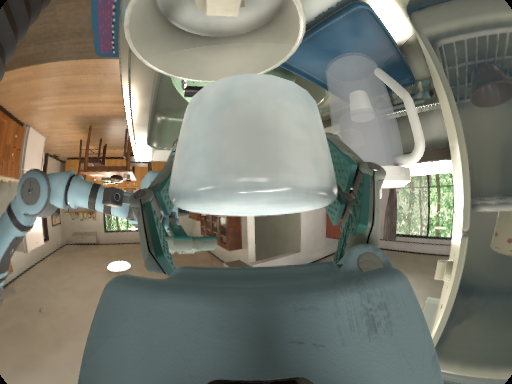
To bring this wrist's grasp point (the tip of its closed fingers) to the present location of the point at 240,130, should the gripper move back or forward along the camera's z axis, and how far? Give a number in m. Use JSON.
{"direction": "back", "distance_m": 0.058}

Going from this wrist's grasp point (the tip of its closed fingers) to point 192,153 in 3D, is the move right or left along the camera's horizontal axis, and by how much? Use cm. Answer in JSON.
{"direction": "left", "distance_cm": 2.5}

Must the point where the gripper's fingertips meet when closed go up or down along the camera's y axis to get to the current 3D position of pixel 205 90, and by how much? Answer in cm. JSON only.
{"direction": "up", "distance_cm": 3.5}

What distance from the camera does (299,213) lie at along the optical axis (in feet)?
10.393

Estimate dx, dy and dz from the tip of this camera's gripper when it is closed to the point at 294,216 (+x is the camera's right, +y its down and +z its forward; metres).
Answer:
(0.679, 0.448, 3.141)

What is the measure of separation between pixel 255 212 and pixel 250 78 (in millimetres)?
86

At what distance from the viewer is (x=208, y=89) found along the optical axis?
8.5 centimetres

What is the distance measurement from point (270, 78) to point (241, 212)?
0.285ft

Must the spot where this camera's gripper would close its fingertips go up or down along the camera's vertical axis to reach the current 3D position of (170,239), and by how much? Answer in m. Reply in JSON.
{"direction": "down", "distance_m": 0.057}

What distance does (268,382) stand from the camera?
0.020 metres

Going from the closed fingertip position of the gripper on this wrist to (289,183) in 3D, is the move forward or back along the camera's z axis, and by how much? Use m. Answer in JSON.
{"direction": "back", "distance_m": 0.061}

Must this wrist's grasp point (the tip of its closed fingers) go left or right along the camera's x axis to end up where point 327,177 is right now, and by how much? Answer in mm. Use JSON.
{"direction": "right", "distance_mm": 33}

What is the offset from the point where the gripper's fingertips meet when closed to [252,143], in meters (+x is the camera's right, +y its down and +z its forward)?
(0.001, -0.001, -0.060)

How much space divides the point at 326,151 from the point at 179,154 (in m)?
0.071

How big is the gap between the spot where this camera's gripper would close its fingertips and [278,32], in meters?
0.197

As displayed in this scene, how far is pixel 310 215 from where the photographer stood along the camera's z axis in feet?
10.746

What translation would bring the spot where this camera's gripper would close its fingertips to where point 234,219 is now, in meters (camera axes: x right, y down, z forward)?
(-0.318, 0.427, 2.666)

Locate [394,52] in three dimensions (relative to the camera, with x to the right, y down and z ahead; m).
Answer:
(0.251, -0.253, 0.211)

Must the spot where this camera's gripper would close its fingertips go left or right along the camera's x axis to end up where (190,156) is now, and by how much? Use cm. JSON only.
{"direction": "left", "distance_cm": 2.5}

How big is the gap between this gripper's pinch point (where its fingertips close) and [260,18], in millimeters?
238
